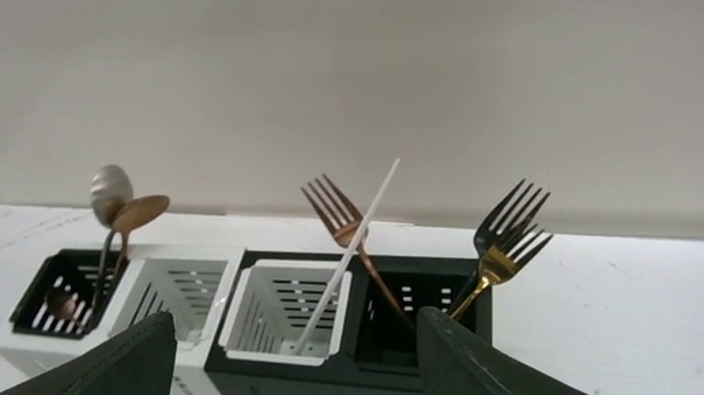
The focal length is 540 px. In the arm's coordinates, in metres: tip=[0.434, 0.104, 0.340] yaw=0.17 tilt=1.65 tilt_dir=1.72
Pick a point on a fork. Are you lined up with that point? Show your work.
Fork: pixel (504, 260)
Going straight down, the gripper lands: below the picture
Error right in the picture ≈ 0.102 m
Error up in the picture ≈ 0.149 m
Picture right, in the arm's axes = (cos(yaw), sin(yaw)) = (cos(0.17), sin(0.17)) = (0.986, 0.169)
Picture up, in the arm's axes = (-sin(yaw), cos(yaw)) = (-0.169, 0.986)
Move = error right × picture right + error up × picture up = 0.102 × (0.986, 0.169) + 0.149 × (-0.169, 0.986) = (0.075, 0.164) m
Target = tip + move = (0.434, 0.104) + (0.075, 0.164) = (0.509, 0.268) m
Length of the move = √(0.075² + 0.164²) = 0.180 m
Lined up (within 0.02 m)? 0.180 ≥ 0.02, so no
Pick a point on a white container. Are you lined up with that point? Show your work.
White container: pixel (279, 292)
Going straight down, the gripper lands: below the picture
Error right in the picture ≈ -0.062 m
Error up in the picture ≈ 0.191 m
Picture right, in the arm's axes = (cos(yaw), sin(yaw)) = (cos(0.17), sin(0.17)) = (0.986, 0.169)
Picture up, in the arm's axes = (-sin(yaw), cos(yaw)) = (-0.169, 0.986)
Move = error right × picture right + error up × picture up = -0.062 × (0.986, 0.169) + 0.191 × (-0.169, 0.986) = (-0.093, 0.178) m
Target = tip + move = (0.434, 0.104) + (-0.093, 0.178) = (0.341, 0.282) m
Length of the move = √((-0.093)² + 0.178²) = 0.201 m
Lined up (within 0.02 m)? 0.201 ≥ 0.02, so no
